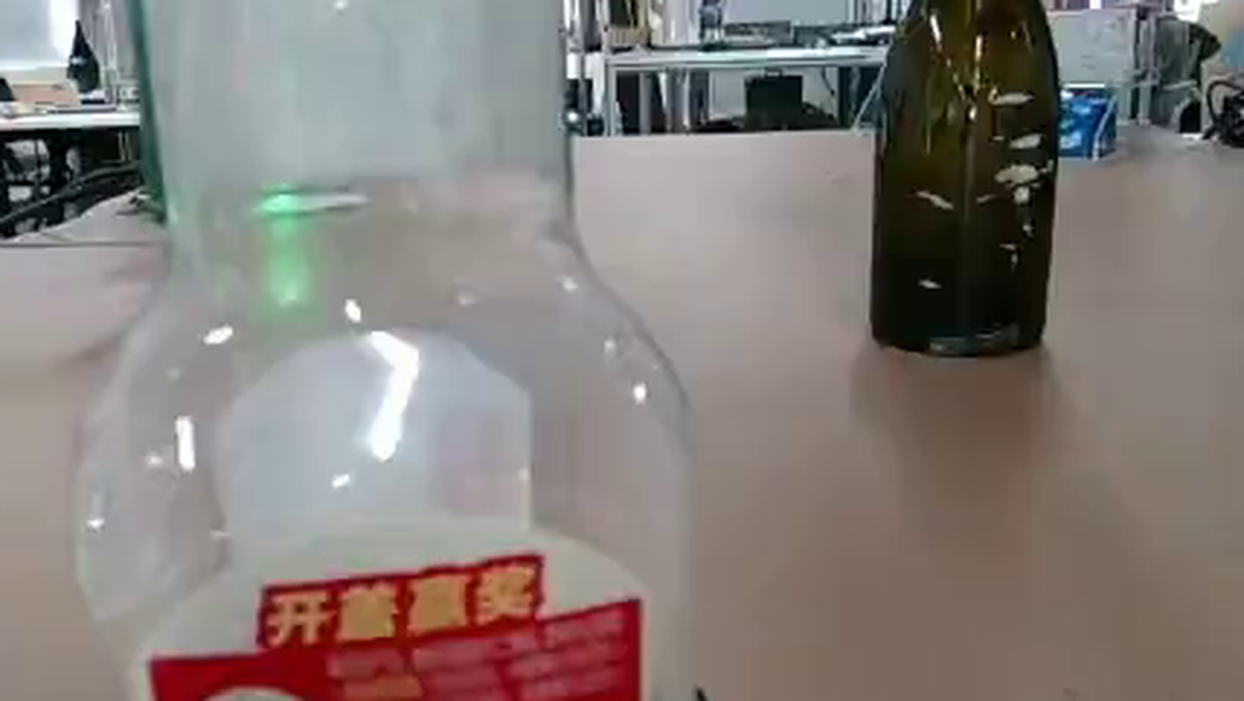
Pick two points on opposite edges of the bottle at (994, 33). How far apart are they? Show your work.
True size ≈ 7.0 cm
Opposite edges: (896, 29), (1050, 36)
Size in pixels = √((1050 - 896)² + (36 - 29)²) = 154 px
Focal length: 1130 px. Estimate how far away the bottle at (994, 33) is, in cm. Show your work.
Depth = focal length × true size / size in pixels = 1130 × 7.0 / 154 = 51.4 cm
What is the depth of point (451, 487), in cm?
9.9
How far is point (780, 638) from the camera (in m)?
0.305
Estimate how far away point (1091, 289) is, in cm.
67.2
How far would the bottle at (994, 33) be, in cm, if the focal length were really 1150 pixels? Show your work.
Depth = focal length × true size / size in pixels = 1150 × 7.0 / 154 = 52.3 cm
